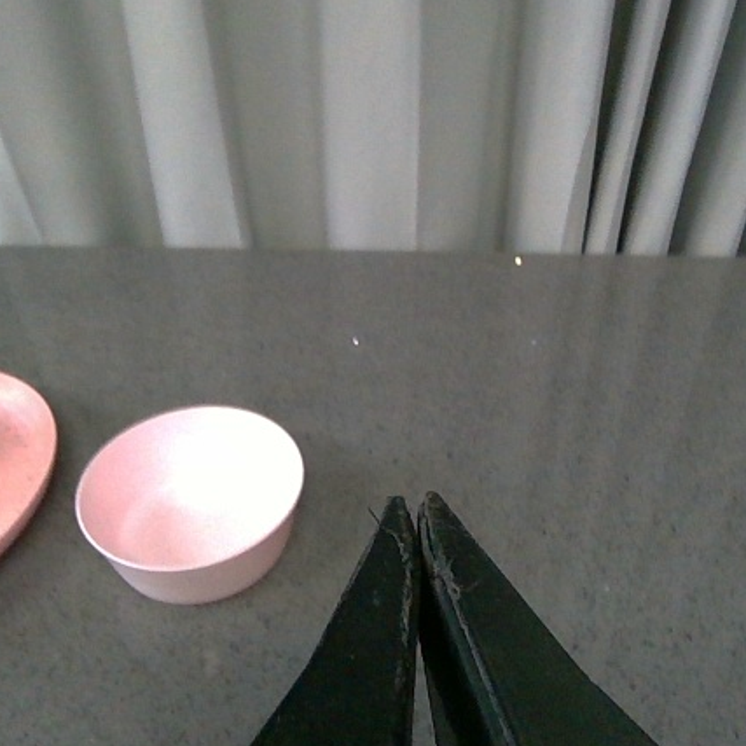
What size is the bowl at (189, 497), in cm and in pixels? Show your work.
Physical size ≈ 12.2 cm
Edges: (120, 574), (273, 421)
Size in the image = sqrt((273 - 120)^2 + (574 - 421)^2) = 216 px
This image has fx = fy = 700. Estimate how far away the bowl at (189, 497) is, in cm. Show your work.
Distance from the camera = focal length * physical size / size in the image = 700 * 12.2 / 216 = 39.5 cm
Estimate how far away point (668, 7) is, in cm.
55.1
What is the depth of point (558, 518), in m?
0.413
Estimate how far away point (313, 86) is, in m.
0.648
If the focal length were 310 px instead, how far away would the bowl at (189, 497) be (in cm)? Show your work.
Distance from the camera = focal length * physical size / size in the image = 310 * 12.2 / 216 = 17.5 cm
